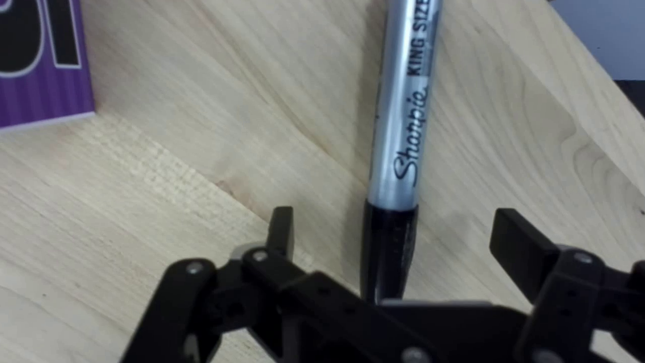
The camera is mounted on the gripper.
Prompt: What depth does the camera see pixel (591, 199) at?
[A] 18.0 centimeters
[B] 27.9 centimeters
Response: [A]

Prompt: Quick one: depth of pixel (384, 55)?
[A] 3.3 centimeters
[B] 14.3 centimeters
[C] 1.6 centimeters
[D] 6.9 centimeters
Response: [B]

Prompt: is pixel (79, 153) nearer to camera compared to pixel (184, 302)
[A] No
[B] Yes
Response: [A]

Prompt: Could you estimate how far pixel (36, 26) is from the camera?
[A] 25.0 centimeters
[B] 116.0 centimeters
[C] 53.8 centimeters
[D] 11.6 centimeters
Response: [D]

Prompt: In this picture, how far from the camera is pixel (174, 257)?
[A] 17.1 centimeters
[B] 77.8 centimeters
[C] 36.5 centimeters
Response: [A]

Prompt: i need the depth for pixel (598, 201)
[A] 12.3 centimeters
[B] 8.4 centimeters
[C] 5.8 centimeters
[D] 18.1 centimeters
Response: [D]

